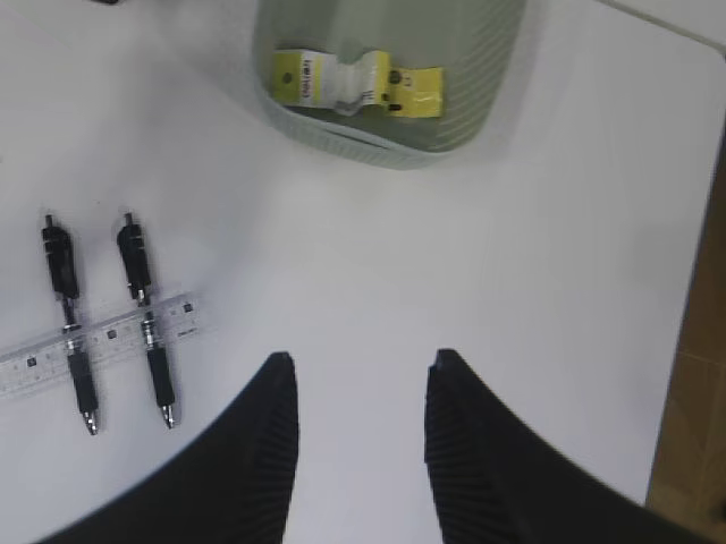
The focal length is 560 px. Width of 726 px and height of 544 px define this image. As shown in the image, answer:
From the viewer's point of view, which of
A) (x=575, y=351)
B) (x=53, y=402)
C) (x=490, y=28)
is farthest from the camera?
(x=575, y=351)

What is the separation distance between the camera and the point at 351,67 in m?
0.409

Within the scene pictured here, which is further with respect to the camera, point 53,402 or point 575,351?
point 575,351

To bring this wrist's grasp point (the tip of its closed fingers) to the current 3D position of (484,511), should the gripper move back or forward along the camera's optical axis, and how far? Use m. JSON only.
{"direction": "back", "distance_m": 0.045}

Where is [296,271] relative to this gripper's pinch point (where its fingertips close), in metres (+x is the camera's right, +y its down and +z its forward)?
(-0.048, -0.010, 0.279)

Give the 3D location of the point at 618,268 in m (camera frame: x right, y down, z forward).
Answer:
(0.199, 0.014, 0.440)

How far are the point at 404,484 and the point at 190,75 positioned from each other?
1.083 feet

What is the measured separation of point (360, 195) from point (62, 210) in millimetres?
204

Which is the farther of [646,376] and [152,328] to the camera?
[646,376]

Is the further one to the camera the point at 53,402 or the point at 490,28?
the point at 490,28

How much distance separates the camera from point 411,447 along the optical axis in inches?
15.79

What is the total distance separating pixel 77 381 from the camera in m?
0.363

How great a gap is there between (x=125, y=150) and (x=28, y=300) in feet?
0.390

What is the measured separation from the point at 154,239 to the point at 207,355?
0.088m

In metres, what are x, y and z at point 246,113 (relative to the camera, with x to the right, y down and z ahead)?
(-0.086, -0.099, 0.405)

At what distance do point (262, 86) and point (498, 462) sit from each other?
0.306 metres

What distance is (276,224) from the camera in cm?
40.1

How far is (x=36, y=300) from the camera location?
37.3cm

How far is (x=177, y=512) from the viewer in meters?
0.064

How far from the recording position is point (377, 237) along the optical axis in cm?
41.2

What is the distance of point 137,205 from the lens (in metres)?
0.388

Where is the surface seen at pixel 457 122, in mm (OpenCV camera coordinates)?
(65, -90, 394)

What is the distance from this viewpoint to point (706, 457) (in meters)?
1.153

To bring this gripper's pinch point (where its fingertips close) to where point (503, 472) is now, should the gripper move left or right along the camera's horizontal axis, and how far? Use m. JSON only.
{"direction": "right", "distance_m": 0.019}

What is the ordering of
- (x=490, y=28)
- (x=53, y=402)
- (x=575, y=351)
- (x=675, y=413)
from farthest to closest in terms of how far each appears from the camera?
(x=675, y=413) → (x=575, y=351) → (x=490, y=28) → (x=53, y=402)

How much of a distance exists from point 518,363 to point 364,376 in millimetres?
118

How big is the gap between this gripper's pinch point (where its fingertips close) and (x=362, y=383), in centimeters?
28.8
